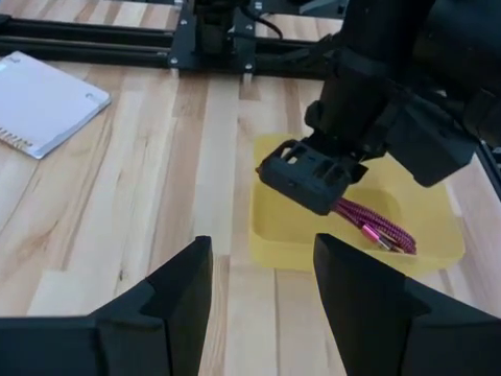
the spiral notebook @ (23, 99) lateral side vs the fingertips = left
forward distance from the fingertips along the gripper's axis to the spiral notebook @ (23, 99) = 0.350 meters
